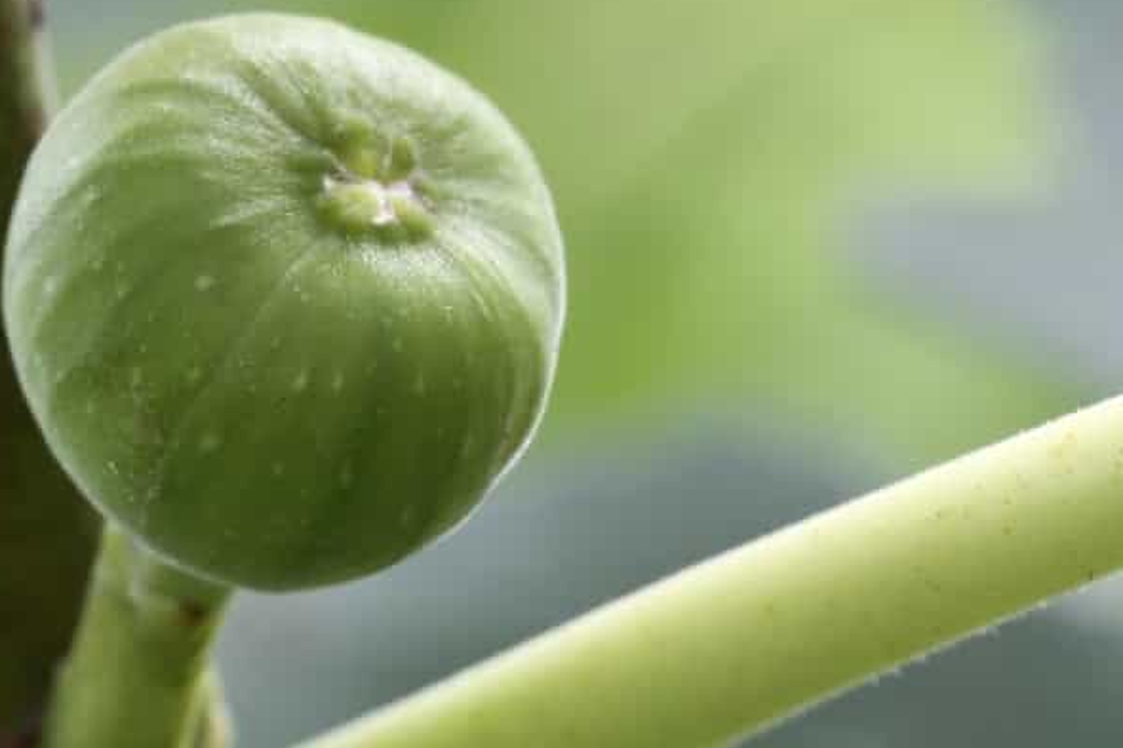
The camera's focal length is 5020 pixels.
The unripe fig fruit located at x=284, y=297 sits 19.7 centimeters from the camera.
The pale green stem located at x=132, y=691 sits 23.1 centimeters from the camera.
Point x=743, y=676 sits 22.2 centimeters from the camera.
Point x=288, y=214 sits 19.8 centimeters from the camera.
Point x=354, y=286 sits 19.7 centimeters from the camera.
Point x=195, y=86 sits 20.0 centimeters from the camera.
